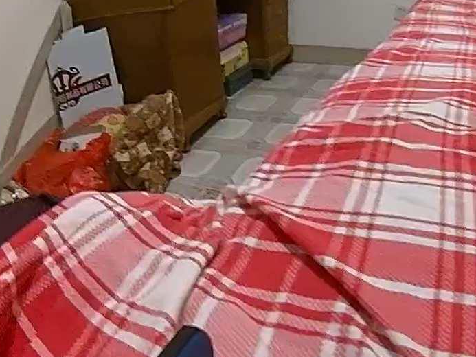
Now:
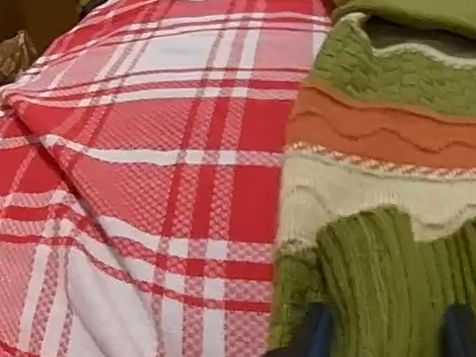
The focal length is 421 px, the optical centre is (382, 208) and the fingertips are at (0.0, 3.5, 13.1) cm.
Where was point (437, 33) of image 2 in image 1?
out of view
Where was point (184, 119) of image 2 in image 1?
[434, 265]
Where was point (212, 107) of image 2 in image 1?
[453, 259]
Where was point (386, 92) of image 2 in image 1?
out of view
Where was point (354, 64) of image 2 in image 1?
out of view
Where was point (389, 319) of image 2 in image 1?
out of view
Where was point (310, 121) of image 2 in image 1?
out of view
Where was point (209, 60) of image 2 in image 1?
[441, 216]
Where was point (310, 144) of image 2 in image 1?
out of view
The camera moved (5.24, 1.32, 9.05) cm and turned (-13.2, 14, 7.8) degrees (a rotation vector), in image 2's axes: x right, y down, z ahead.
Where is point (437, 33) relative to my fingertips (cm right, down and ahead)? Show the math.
Same point in image 1: out of view, so can't triangulate
Estimated depth ≈ 22.8 cm
Right of the camera ≈ 3.2 cm
Down from the camera ≈ -10.1 cm
Offset = (right, down, depth) − fingertips = (3.2, -10.1, 22.8) − (0.0, 3.5, 13.1) = (3.2, -13.6, 9.7) cm
Is that point where the fingertips would close? no
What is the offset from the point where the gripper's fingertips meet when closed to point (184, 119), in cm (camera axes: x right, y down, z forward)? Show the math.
Same point in image 1: (434, 265)
Lens distortion: too large to triangulate
Estimated depth ≈ 16.0 cm
Right of the camera ≈ -8.3 cm
Down from the camera ≈ -3.7 cm
Offset = (right, down, depth) − fingertips = (-8.3, -3.7, 16.0) − (0.0, 3.5, 13.1) = (-8.3, -7.2, 2.9) cm
Is that point where the fingertips would close? no
